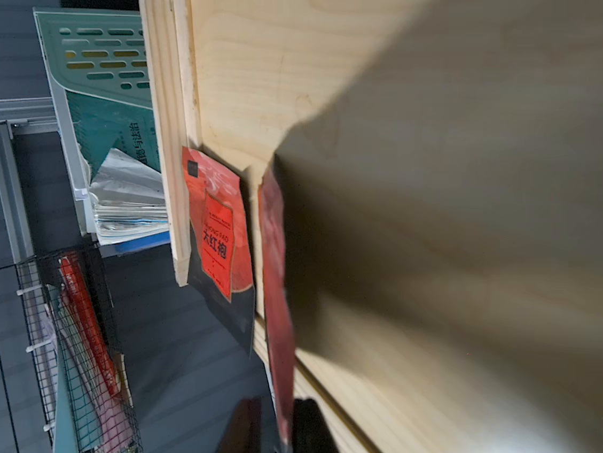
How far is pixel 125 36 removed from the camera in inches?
14.83

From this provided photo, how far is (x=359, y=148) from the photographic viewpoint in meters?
0.096

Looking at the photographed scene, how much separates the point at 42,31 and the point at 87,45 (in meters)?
0.041

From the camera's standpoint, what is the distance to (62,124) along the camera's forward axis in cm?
36.2

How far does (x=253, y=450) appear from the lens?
0.259 feet

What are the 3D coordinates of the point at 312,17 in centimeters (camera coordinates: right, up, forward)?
(0.3, 5.5, 10.1)

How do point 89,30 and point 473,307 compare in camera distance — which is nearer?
point 473,307

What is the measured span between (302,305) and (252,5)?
0.104m

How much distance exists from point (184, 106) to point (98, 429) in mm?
489

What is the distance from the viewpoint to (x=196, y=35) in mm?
174

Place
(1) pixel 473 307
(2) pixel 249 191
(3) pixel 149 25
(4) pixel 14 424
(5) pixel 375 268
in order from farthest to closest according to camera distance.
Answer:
(4) pixel 14 424, (3) pixel 149 25, (2) pixel 249 191, (5) pixel 375 268, (1) pixel 473 307

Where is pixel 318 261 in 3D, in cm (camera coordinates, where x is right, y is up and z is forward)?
(0.5, -1.1, 12.2)

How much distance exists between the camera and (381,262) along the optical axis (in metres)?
0.098

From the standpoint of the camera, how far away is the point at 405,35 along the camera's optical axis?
0.078m

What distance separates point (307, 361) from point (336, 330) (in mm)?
29

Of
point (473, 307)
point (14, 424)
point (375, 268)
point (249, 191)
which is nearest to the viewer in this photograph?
point (473, 307)

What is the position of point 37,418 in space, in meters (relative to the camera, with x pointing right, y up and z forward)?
(-0.438, -0.296, 0.578)

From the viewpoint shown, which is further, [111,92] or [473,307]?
[111,92]

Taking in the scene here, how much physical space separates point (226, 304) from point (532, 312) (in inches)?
6.15

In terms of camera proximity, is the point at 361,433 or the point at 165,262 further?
the point at 165,262

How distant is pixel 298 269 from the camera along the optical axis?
134 mm

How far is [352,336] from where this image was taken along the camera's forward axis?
0.115m

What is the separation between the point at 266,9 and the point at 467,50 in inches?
3.02
